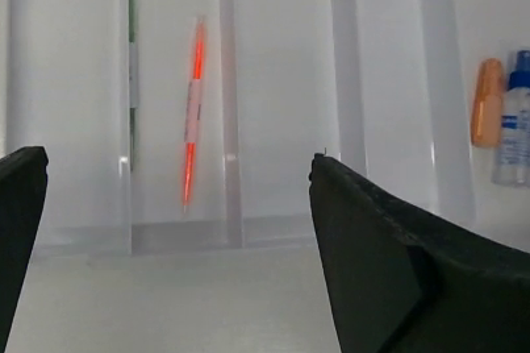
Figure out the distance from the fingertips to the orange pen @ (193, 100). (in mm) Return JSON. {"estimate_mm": 246}
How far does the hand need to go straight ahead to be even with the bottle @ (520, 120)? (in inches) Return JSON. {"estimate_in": 8.1}
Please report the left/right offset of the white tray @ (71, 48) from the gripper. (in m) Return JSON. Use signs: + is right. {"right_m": -0.086}
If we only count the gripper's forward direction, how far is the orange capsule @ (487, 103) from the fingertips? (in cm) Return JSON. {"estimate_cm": 22.1}
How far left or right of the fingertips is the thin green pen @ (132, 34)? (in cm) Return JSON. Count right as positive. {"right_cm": -4.3}
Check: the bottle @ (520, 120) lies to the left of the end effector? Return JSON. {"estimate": false}
